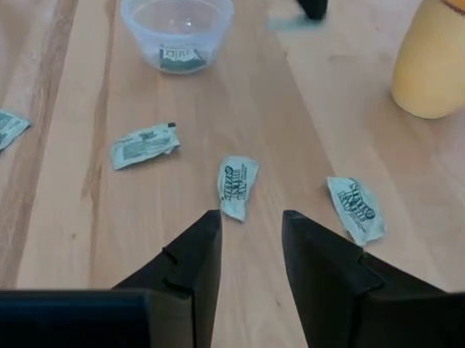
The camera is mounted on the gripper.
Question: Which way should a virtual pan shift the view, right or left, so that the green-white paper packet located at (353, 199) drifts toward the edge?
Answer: Left

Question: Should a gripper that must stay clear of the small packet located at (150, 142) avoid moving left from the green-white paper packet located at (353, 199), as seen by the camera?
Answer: Yes

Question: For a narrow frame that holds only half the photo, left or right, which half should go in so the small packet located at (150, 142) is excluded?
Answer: Right

